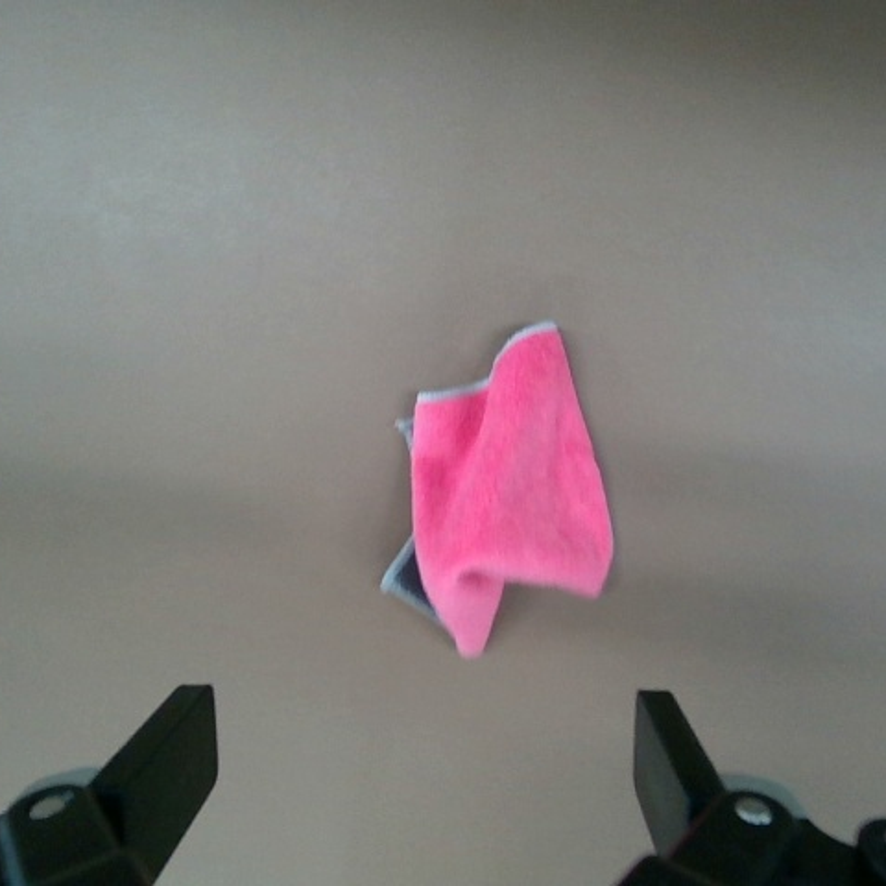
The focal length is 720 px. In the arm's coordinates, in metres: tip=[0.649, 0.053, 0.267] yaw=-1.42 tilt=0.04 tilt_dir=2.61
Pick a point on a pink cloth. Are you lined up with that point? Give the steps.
Pink cloth: pixel (508, 497)
Going straight down, the gripper lands at: (466, 496)
Error right in the image ≈ 0.022 m
Error up in the image ≈ -0.001 m
Image right, in the arm's axes = (cos(yaw), sin(yaw)) = (cos(-1.42), sin(-1.42)) = (0.150, -0.989)
Image up, in the arm's axes = (-sin(yaw), cos(yaw)) = (0.989, 0.150)
Move = error right × image right + error up × image up = 0.022 × (0.150, -0.989) + (-0.001) × (0.989, 0.150) = (0.002, -0.022) m
New position = tip + move = (0.649, 0.053) + (0.002, -0.022) = (0.651, 0.031) m
Length of the move = √(0.002² + (-0.022)²) = 0.022 m
Lined up (within 0.02 m)? 0.022 ≥ 0.02, so no
